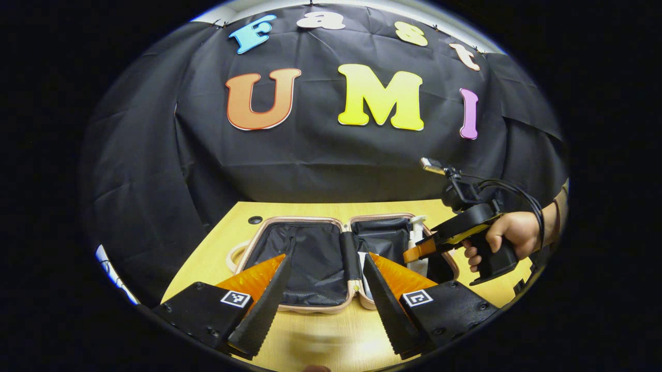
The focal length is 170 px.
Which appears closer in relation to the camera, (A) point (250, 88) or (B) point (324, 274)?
(B) point (324, 274)

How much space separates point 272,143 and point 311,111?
182 millimetres

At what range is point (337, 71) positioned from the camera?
43.8cm

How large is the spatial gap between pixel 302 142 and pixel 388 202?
43.3 centimetres

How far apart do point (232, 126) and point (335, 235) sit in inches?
21.53

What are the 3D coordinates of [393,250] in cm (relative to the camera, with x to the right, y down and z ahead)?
(16.3, 18.4, 37.1)

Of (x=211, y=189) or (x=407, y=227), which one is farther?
(x=211, y=189)

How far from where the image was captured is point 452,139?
528mm

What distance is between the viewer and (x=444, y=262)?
0.267m

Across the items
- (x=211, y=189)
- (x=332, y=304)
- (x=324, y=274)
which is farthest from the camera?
(x=211, y=189)

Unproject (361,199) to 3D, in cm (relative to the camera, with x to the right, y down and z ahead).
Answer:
(12.6, 5.4, 64.9)

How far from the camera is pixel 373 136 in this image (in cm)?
52.8

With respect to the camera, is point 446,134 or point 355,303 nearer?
point 355,303

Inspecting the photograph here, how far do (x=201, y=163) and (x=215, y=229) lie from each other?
0.329 m

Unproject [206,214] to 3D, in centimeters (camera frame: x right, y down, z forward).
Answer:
(-57.7, 13.9, 59.5)

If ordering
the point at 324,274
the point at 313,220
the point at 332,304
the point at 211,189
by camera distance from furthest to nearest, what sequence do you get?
the point at 211,189
the point at 313,220
the point at 324,274
the point at 332,304

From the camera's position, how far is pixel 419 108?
1.568ft

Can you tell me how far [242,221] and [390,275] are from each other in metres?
0.500

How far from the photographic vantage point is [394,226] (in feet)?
1.473

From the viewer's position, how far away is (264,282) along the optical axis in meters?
0.088

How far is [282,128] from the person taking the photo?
1.667 feet

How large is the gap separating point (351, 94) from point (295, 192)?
1.501 ft

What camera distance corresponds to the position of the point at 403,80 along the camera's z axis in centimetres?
43.7
